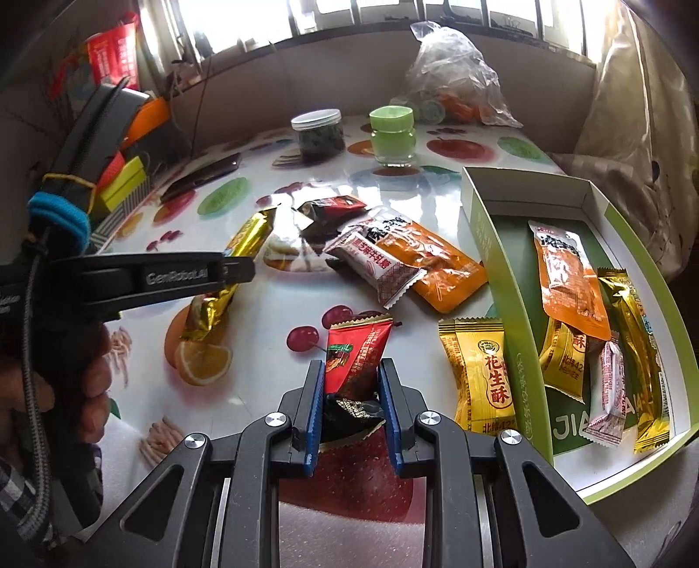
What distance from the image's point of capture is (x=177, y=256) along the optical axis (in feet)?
0.275

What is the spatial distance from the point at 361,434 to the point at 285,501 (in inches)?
2.49

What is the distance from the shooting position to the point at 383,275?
16.0 cm

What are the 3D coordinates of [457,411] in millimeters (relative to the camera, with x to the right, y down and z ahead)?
(51, 53, 111)

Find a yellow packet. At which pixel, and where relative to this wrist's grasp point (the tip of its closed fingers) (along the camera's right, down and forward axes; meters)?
(478, 375), offset (0.059, -0.001, -0.020)

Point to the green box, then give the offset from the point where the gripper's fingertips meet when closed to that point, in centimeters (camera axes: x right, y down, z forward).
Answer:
(511, 331), offset (8.4, -1.9, -0.8)

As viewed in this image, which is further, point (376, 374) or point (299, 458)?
point (376, 374)

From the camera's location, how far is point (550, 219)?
186mm

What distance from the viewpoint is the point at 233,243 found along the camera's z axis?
19.4 cm

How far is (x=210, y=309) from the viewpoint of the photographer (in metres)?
0.155

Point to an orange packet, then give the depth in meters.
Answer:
[433, 266], 0.171 meters

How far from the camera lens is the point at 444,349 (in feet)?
0.465

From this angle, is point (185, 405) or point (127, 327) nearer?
point (185, 405)

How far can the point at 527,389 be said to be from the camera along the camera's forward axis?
0.315ft

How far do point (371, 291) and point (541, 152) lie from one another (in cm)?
37.4

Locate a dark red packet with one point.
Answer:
(332, 209)

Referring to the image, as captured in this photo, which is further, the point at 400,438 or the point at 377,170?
the point at 377,170

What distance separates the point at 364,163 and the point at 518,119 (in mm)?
453

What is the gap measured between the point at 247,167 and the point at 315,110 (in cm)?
26.5

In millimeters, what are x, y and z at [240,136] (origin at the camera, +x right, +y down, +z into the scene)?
(-271, -404, 545)

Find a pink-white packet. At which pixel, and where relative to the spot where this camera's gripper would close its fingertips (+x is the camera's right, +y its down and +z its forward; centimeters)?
[376, 266], offset (1.6, -5.5, 3.5)

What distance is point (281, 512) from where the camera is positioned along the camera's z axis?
96 millimetres
